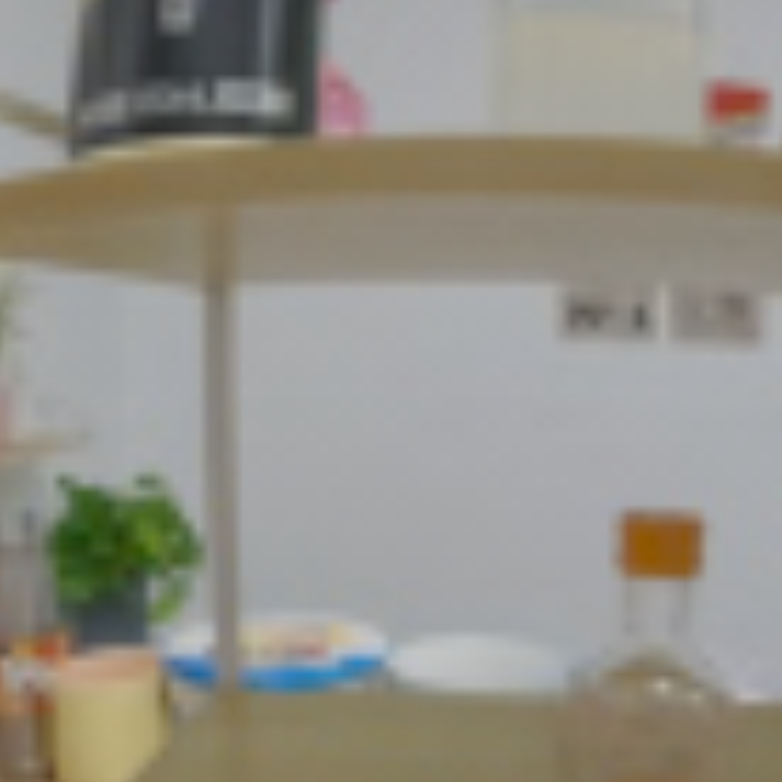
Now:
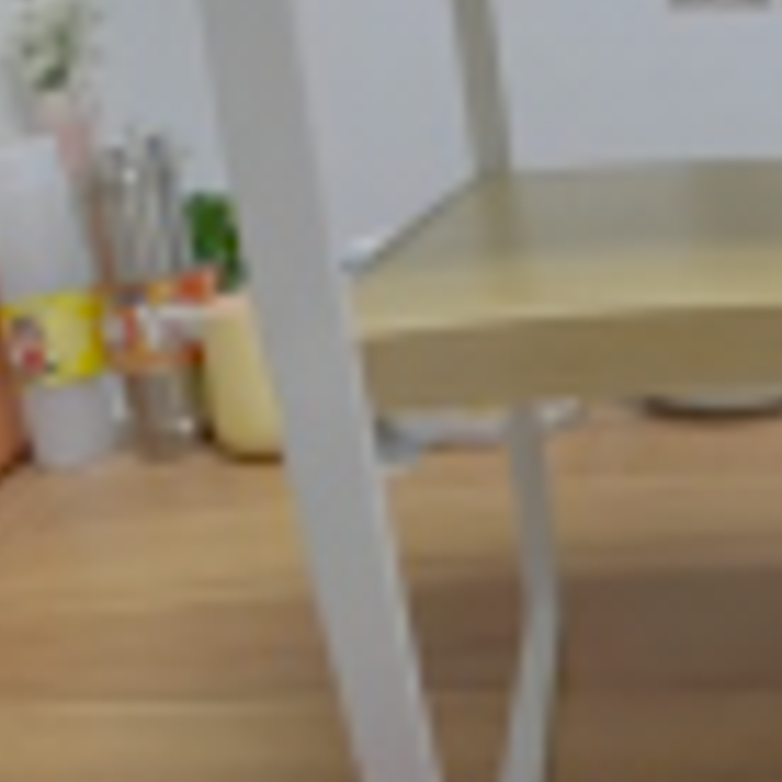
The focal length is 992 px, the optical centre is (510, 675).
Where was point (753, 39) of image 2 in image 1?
[633, 378]
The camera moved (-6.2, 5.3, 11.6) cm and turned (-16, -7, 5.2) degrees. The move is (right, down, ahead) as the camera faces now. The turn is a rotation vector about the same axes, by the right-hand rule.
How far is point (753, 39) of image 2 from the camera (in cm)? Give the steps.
Same point in image 1: (633, 378)
Lens distortion: too large to triangulate
Depth ≈ 152.0 cm
